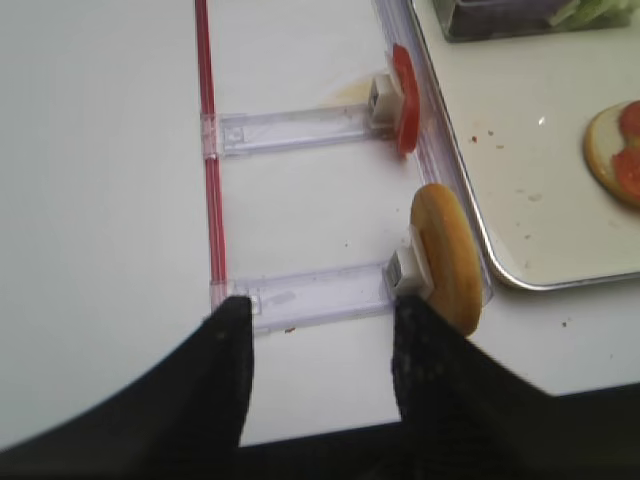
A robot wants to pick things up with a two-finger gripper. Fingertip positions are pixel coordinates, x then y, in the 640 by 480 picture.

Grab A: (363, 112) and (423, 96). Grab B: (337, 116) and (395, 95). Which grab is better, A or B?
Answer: A

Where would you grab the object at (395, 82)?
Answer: [[359, 106], [423, 103]]

